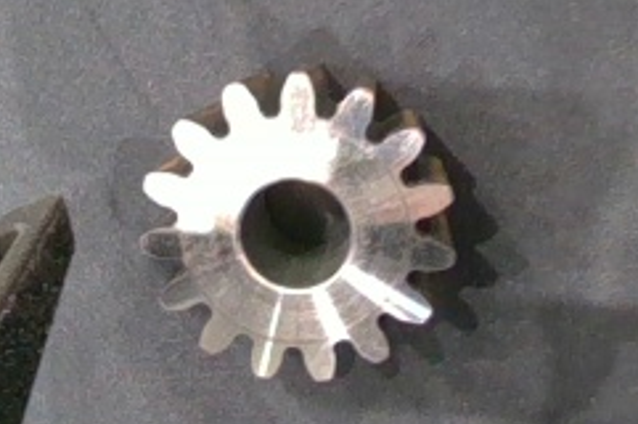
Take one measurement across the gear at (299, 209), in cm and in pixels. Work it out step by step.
Physical size: about 3.9 cm
Endpoints: (299, 72), (299, 353)
Size in the image = 353 - 72 = 281 px
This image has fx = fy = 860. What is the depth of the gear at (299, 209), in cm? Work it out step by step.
Distance from the camera = focal length * physical size / size in the image = 860 * 3.9 / 281 = 11.9 cm
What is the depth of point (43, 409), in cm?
15.3
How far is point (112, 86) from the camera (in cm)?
13.6
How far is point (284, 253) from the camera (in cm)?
12.8
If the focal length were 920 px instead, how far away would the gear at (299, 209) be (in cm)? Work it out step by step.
Distance from the camera = focal length * physical size / size in the image = 920 * 3.9 / 281 = 12.8 cm
